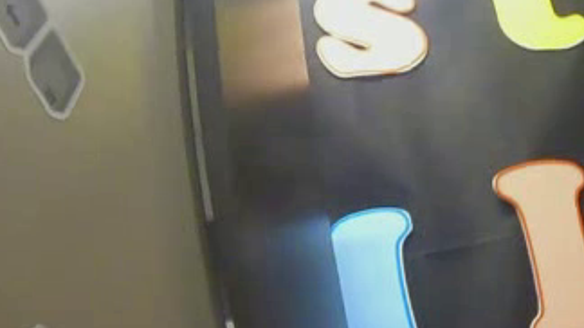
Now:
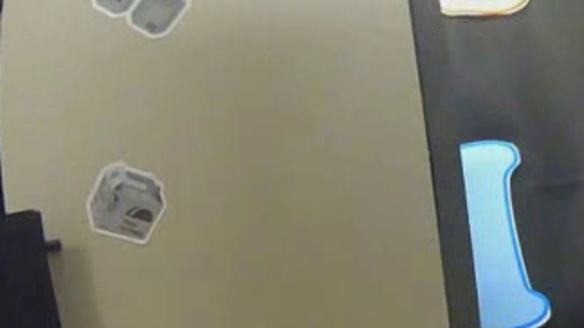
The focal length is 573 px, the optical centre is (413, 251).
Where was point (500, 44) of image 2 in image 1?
[394, 104]
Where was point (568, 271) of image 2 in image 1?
out of view
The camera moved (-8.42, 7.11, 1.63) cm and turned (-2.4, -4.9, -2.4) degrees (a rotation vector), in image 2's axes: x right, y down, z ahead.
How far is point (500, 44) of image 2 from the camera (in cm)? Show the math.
Same point in image 1: (394, 104)
Lens distortion: too large to triangulate
Depth: about 83.7 cm
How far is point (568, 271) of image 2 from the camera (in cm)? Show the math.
Same point in image 1: out of view, so can't triangulate
Depth: about 78.6 cm
